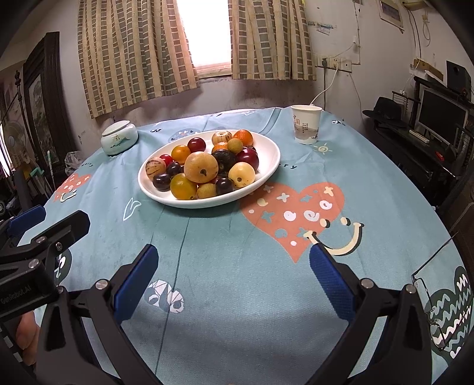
the paper cup @ (305, 124) z-depth: 355 millimeters.
the fruit @ (204, 166) est. width: 46 millimeters.
